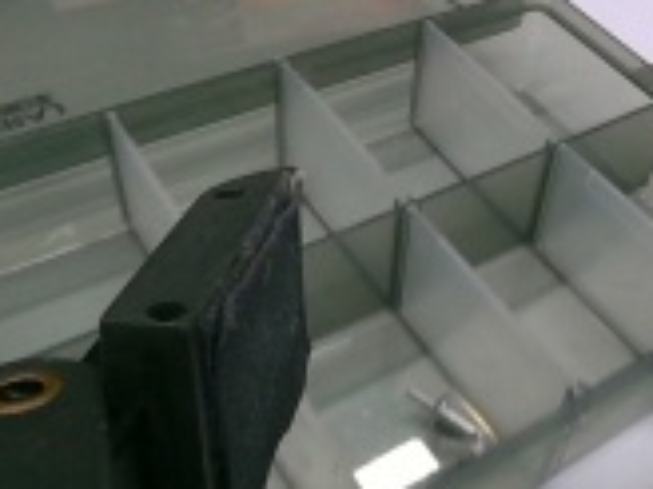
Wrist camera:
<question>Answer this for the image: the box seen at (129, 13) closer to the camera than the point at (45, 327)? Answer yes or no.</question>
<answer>No</answer>
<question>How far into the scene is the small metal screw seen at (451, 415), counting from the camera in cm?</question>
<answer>21.1 cm</answer>
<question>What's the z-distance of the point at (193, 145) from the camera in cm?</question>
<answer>24.8 cm</answer>
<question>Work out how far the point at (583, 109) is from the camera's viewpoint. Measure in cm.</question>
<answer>27.6 cm</answer>
